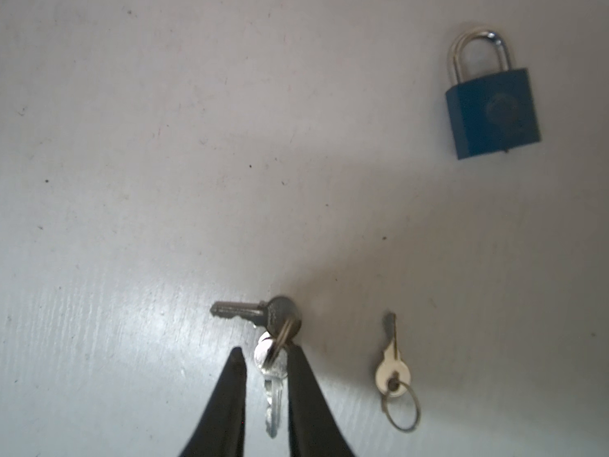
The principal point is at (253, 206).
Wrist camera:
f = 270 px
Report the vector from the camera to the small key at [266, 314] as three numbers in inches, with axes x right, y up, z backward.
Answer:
(0.0, -1.7, -4.6)
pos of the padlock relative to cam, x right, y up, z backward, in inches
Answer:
(3.0, 1.3, -3.7)
